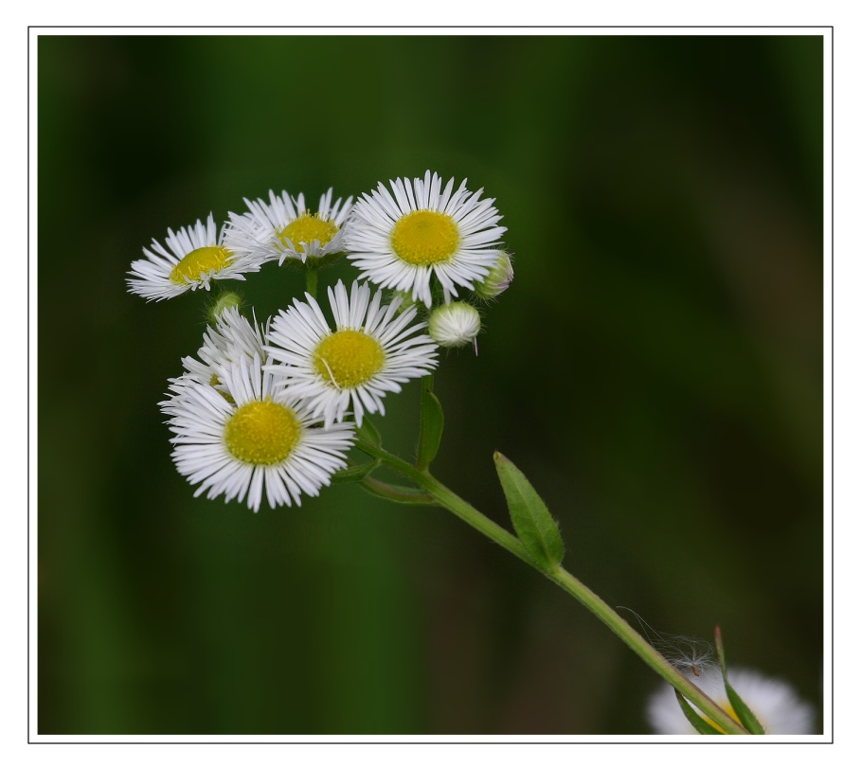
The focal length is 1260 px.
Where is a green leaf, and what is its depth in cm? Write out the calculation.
Location: (529, 514)
Edge pixels: (497, 452), (555, 565)
Span in the image = √((555 - 497)² + (565 - 452)²) = 127 px
True span ≈ 1.1 cm
Distance = focal length × true span / span in the image = 1260 × 1.1 / 127 = 10.9 cm
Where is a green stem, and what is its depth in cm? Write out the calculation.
Location: (561, 581)
Edge pixels: (356, 442), (745, 732)
Span in the image = √((745 - 356)² + (732 - 442)²) = 485 px
True span ≈ 4.4 cm
Distance = focal length × true span / span in the image = 1260 × 4.4 / 485 = 11.4 cm
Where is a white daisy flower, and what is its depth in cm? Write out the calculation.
Location: (252, 439)
Edge pixels: (163, 409), (345, 466)
Span in the image = √((345 - 163)² + (466 - 409)²) = 191 px
True span ≈ 1.7 cm
Distance = focal length × true span / span in the image = 1260 × 1.7 / 191 = 11.2 cm
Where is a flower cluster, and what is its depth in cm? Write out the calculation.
Location: (309, 345)
Edge pixels: (172, 453), (482, 191)
Span in the image = √((482 - 172)² + (453 - 191)²) = 406 px
True span ≈ 3.7 cm
Distance = focal length × true span / span in the image = 1260 × 3.7 / 406 = 11.5 cm
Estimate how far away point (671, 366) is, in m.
0.175
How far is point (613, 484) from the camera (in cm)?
17.3
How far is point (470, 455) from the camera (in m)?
0.169
